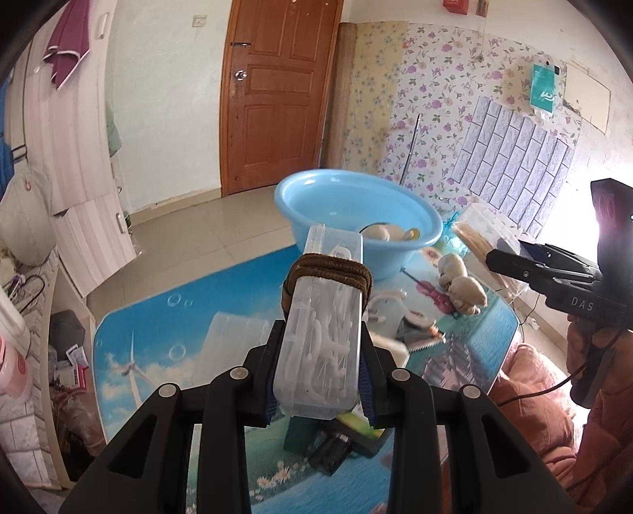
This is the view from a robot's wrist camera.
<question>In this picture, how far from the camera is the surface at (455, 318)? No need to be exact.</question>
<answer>about 30 centimetres</answer>
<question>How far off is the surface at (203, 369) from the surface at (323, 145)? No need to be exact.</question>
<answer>about 203 centimetres</answer>
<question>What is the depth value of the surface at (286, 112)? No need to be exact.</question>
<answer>about 152 centimetres</answer>
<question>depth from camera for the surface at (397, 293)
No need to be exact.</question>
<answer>about 29 centimetres</answer>
